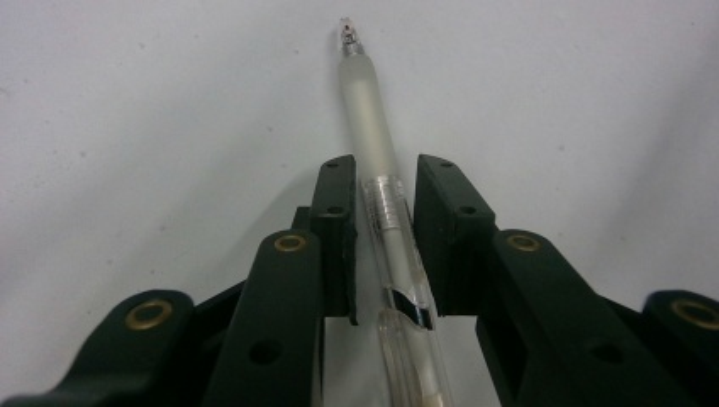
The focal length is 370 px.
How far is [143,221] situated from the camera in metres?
0.10

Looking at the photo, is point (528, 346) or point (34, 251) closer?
point (528, 346)

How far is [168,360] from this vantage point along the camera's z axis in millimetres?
53

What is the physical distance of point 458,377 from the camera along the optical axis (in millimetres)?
106

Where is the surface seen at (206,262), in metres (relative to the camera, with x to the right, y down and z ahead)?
(-0.044, 0.017, 0.104)

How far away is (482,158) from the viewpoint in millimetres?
121

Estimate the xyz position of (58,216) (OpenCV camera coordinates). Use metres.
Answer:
(-0.084, 0.004, 0.102)

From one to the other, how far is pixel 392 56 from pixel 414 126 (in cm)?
2.6

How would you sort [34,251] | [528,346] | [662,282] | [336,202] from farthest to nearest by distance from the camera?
[662,282] → [34,251] → [336,202] → [528,346]

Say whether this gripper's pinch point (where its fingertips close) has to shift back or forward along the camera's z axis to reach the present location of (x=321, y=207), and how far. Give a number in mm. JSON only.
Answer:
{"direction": "back", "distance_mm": 30}

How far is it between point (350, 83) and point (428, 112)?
0.03m

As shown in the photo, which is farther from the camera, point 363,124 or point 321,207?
point 363,124

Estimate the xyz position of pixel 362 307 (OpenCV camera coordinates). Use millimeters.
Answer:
(1, 30, 107)

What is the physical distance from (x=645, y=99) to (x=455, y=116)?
0.243ft

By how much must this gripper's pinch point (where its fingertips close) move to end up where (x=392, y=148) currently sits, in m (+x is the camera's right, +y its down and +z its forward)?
(0.005, -0.012, 0.005)

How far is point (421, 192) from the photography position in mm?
98

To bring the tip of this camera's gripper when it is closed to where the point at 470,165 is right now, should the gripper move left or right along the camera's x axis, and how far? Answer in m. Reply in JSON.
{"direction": "right", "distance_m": 0.032}

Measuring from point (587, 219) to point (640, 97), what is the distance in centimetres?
5.3

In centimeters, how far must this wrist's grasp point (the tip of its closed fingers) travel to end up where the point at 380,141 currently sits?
1.5

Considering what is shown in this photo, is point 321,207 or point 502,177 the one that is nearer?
point 321,207

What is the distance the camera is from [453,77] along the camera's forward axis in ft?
0.41

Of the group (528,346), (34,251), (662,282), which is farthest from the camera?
(662,282)

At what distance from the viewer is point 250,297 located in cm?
6.0

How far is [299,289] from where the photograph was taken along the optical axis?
0.204 ft

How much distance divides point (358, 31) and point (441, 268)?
88 millimetres

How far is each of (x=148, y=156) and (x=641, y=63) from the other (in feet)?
0.58

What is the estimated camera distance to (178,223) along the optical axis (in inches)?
4.17
